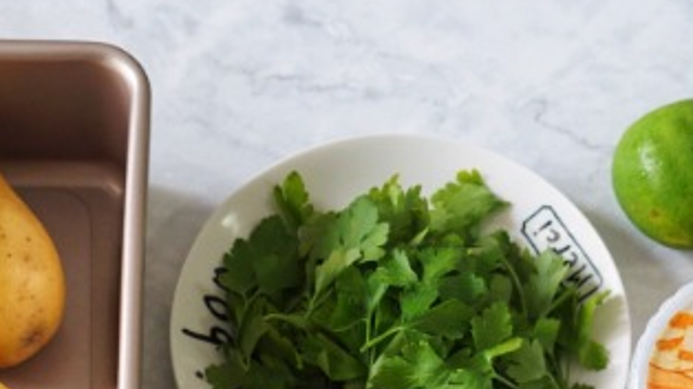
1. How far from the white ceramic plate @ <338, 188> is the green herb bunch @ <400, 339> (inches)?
3.2 inches
